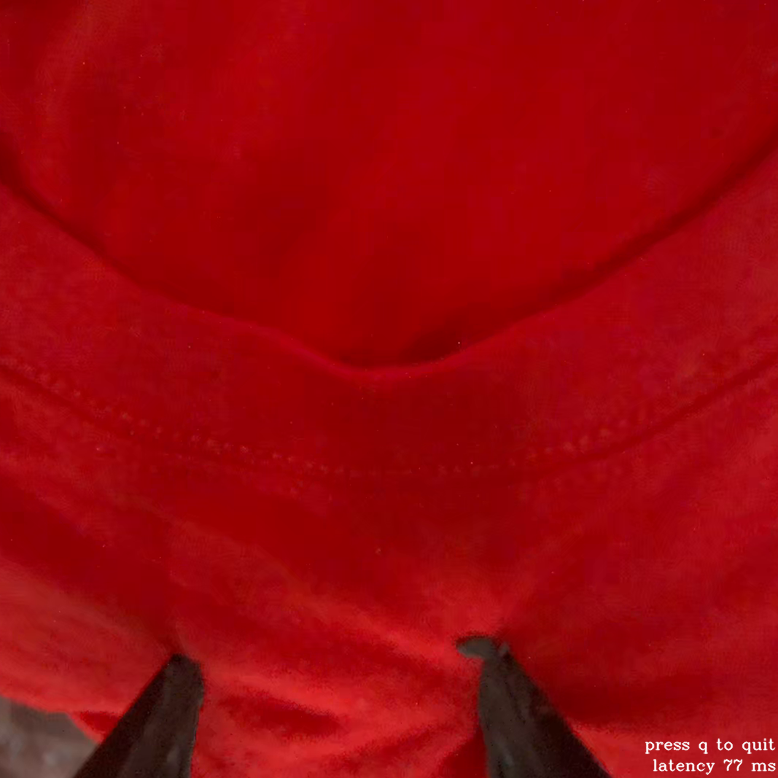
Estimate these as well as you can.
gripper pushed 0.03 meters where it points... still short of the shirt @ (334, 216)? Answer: Nope
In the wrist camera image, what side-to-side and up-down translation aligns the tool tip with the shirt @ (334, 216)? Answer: Right 0.001 meters; up 0.076 meters
